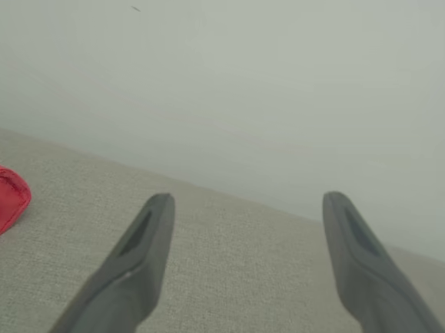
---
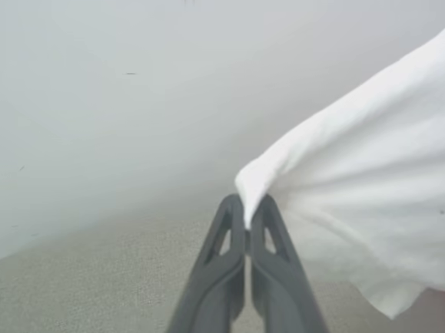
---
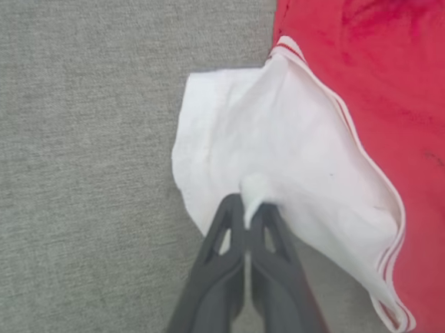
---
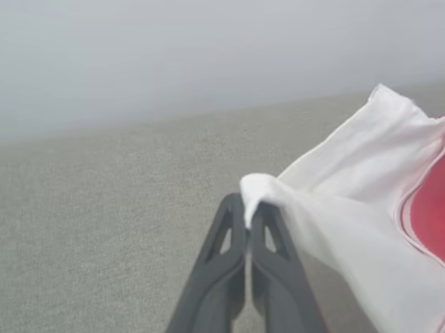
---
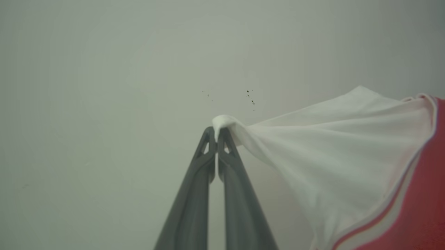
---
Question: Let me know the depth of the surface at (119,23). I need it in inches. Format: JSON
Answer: {"estimate_in": 15.0}

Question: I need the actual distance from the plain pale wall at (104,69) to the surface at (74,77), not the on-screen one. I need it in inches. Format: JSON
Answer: {"estimate_in": 2.6}

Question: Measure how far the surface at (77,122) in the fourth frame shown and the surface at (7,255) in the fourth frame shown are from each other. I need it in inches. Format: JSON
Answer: {"estimate_in": 12.9}

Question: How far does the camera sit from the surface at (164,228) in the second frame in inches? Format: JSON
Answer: {"estimate_in": 20.5}

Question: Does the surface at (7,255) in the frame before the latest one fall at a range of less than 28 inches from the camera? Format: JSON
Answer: {"estimate": true}

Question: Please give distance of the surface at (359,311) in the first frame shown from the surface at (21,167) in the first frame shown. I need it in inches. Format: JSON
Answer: {"estimate_in": 15.7}

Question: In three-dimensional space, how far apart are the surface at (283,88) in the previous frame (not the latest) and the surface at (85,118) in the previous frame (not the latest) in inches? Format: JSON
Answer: {"estimate_in": 13.3}

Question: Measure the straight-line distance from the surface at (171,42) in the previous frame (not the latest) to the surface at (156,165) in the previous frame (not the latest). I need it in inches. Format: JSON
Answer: {"estimate_in": 9.8}

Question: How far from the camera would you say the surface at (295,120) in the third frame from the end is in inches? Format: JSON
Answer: {"estimate_in": 7.3}

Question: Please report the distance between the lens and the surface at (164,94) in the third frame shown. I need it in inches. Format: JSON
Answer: {"estimate_in": 7.6}

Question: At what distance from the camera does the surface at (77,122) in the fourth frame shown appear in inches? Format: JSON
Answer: {"estimate_in": 24.5}

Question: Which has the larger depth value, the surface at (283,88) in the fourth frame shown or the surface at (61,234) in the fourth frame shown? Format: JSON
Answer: {"estimate": "surface at (283,88) in the fourth frame shown"}

